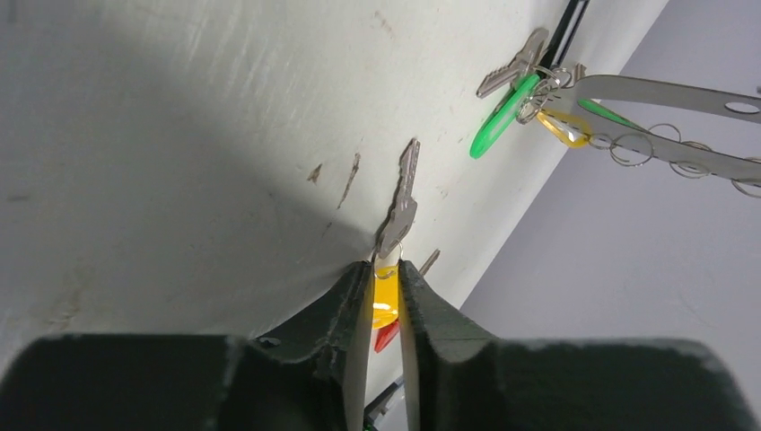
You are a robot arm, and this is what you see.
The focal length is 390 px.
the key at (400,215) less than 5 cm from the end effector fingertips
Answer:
Yes.
